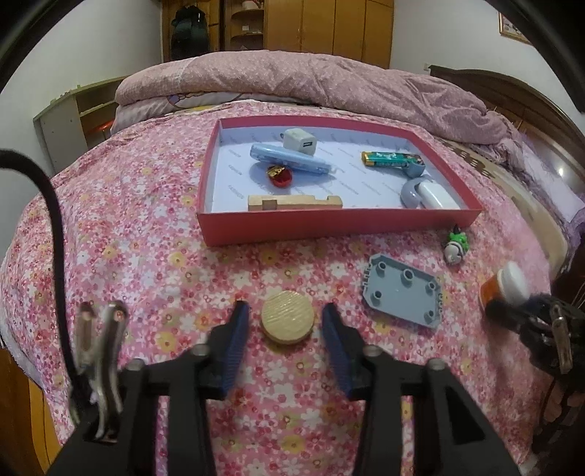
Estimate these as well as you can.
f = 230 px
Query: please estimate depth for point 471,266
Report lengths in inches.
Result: 6.4in
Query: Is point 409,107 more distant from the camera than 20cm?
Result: Yes
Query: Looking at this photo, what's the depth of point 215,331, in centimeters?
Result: 9.3cm
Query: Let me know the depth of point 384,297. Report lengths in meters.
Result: 0.137m
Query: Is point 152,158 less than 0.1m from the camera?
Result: No
